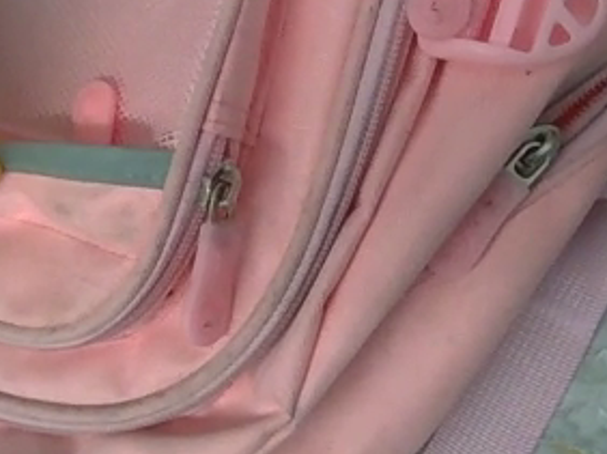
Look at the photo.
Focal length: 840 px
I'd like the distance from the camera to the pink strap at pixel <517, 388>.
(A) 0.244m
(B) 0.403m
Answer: (A) 0.244m
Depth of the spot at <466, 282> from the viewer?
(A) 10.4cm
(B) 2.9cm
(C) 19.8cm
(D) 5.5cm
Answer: (C) 19.8cm
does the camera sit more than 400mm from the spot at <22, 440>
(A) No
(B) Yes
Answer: (A) No
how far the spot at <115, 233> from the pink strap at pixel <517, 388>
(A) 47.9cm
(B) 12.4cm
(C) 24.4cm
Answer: (B) 12.4cm
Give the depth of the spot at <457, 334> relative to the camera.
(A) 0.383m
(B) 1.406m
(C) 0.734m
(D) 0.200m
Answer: (D) 0.200m
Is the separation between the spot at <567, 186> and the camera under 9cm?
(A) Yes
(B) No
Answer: (B) No
